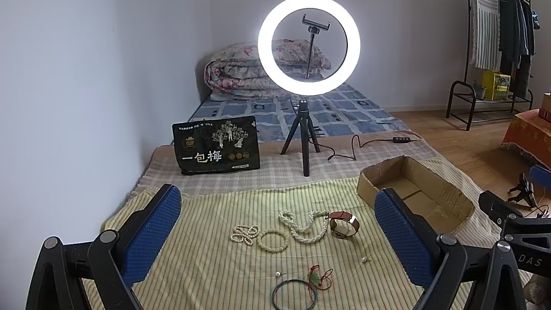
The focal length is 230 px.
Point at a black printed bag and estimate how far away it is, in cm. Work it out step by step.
Position in the image: (215, 145)
Opposite edges: (174, 150), (258, 142)
Size in pixels = sqrt((258 - 174)^2 + (150 - 142)^2) = 84 px
Real size: about 23.6 cm
Depth = focal length * real size / size in pixels = 230 * 23.6 / 84 = 64.6 cm
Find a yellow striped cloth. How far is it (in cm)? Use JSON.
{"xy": [206, 296], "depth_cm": 28.7}
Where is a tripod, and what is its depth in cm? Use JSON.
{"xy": [305, 123], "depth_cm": 63.6}
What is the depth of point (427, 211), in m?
0.423
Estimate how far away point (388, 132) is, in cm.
84.1
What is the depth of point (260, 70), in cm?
132.0
